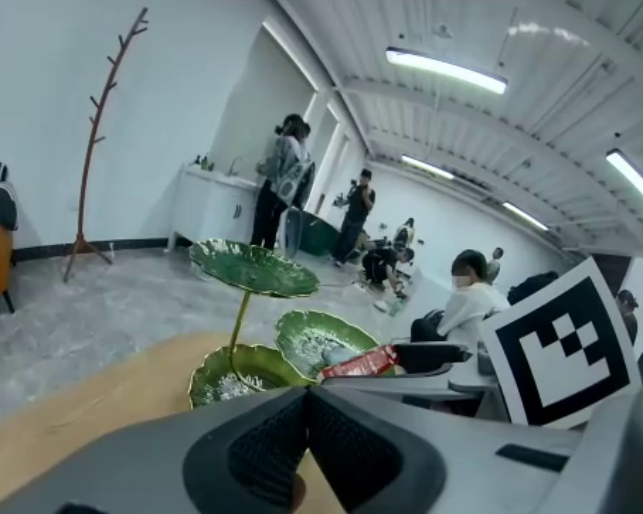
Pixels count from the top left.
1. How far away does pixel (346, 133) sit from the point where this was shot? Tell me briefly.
Pixel (346, 133) sits about 4.28 metres away.
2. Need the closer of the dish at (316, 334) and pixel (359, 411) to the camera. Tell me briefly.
Pixel (359, 411), it seems.
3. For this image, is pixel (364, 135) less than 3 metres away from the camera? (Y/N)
N
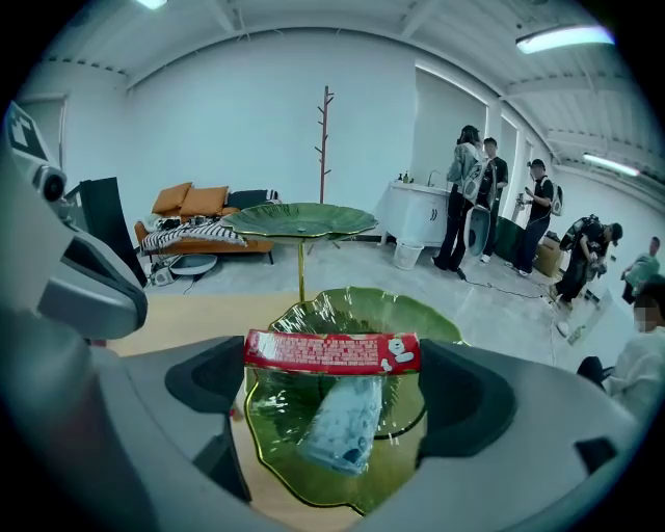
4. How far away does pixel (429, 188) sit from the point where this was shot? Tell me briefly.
Pixel (429, 188) sits about 1.33 metres away.
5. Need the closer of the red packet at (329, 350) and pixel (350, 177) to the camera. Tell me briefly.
The red packet at (329, 350), it seems.
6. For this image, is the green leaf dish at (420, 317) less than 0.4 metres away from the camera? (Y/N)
Y
